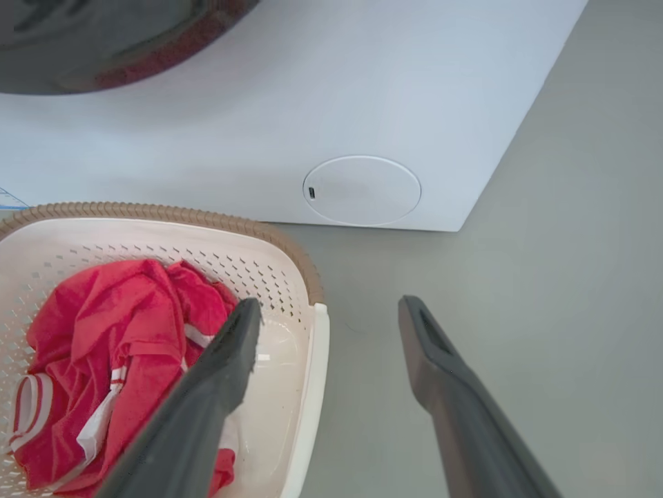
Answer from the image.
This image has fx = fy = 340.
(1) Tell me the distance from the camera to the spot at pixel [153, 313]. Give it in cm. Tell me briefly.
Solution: Maybe 26.9 cm.
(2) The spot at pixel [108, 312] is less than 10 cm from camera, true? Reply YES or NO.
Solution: NO
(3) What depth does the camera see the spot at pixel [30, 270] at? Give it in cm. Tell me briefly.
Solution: It's about 27.4 cm away.
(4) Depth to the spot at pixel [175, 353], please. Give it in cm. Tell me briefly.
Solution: 25.7 cm, roughly.
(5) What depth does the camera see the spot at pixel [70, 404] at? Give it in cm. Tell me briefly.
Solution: I'd estimate 24.9 cm.
